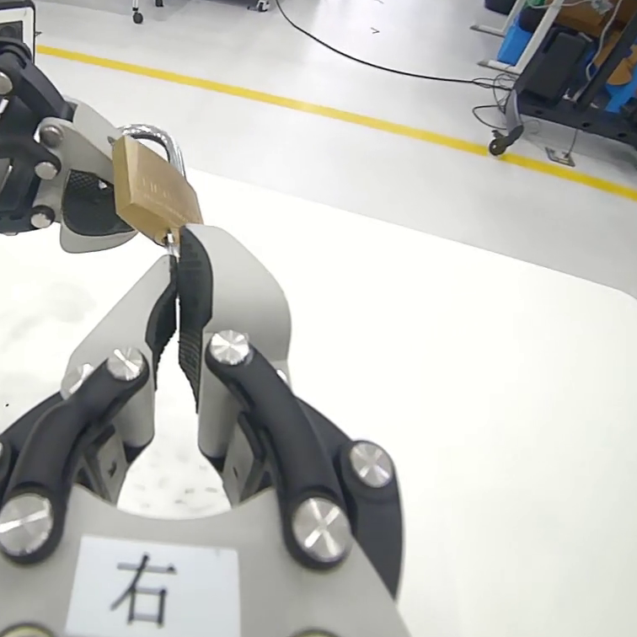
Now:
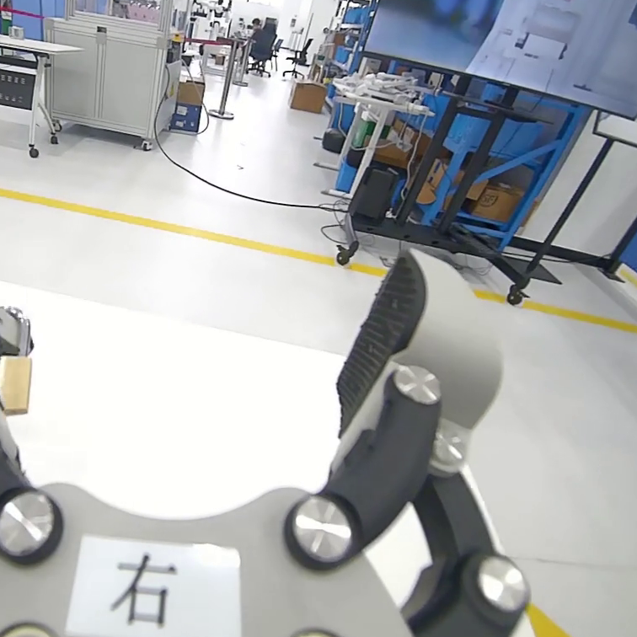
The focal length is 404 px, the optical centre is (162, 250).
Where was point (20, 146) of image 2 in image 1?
[123, 10]
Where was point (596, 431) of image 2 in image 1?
out of view
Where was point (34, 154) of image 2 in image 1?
[138, 19]
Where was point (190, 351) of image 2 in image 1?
[336, 239]
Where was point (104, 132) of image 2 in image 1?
out of view
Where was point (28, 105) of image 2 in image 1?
out of view
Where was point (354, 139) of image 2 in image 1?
out of view
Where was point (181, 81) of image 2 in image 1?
out of view
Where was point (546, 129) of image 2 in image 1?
out of view
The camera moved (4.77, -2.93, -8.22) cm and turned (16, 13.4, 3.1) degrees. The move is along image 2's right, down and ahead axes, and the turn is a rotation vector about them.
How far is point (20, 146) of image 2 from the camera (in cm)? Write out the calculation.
Same point in image 1: (123, 10)
Lens distortion: small
Corrected for the turn = (123, 10) rotated by (-16, -13.4, -3.1) degrees = (24, 141)
Shift in y = 141 - 146 = -5 px, too small to triangulate
Estimated depth ≈ 311.6 cm
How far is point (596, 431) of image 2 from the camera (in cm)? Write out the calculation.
Same point in image 1: out of view, so can't triangulate
Estimated depth ≈ 137.7 cm
